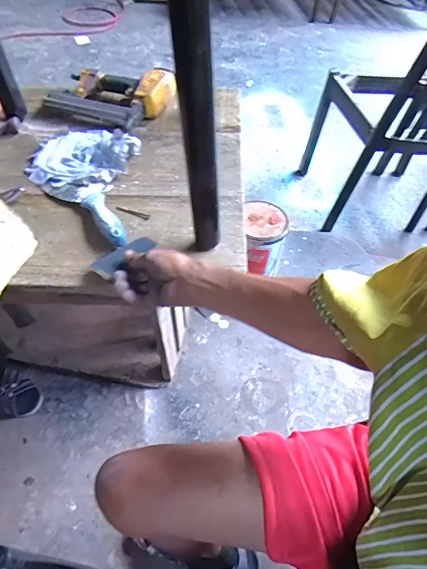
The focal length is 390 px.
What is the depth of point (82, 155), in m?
0.650
